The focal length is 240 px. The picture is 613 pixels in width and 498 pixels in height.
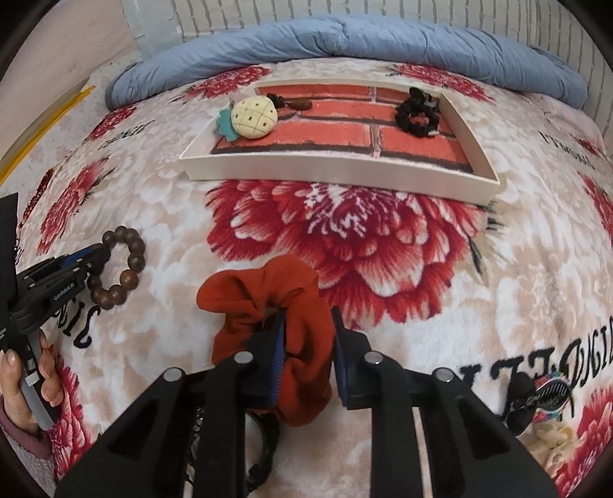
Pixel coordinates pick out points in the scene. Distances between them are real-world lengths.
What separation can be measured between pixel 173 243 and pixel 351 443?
0.214 meters

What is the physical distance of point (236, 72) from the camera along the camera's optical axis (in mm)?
524

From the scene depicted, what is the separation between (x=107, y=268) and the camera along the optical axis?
0.625 feet

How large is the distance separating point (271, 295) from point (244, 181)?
5.98 inches

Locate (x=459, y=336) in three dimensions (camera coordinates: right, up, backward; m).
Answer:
(0.105, -0.059, -0.130)

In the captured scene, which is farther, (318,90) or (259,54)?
(259,54)

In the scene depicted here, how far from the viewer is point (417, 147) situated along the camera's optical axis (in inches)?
9.40

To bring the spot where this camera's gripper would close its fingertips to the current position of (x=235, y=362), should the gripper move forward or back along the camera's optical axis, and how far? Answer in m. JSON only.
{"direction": "back", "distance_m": 0.058}

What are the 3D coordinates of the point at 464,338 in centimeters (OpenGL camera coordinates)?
(10.8, -6.0, -12.9)

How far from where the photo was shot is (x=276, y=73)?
463 mm

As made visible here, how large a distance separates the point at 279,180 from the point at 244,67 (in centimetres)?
62.6

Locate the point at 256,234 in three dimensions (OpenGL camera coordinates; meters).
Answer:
(-0.042, 0.014, -0.192)

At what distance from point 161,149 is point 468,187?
0.421 meters

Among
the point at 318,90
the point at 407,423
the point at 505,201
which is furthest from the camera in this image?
the point at 318,90

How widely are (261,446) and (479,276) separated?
19.8 cm

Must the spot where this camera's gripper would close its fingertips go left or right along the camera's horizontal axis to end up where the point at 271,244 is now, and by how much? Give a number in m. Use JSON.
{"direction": "left", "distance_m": 0.030}

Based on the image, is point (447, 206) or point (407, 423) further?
point (447, 206)

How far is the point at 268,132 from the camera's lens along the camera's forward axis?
27.5cm

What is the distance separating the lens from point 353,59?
19.53 inches

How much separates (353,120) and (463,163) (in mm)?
152

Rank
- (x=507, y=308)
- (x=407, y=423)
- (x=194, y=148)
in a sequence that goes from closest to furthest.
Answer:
(x=407, y=423) < (x=507, y=308) < (x=194, y=148)

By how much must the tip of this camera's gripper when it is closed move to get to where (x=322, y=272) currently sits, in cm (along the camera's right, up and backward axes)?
(1.0, 2.1, -3.8)

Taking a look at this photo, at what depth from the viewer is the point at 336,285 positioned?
161 millimetres

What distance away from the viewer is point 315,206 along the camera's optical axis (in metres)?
0.199

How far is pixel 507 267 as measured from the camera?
15.1 cm

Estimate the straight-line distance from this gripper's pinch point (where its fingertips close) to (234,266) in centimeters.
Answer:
7.9

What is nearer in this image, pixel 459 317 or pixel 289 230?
pixel 459 317
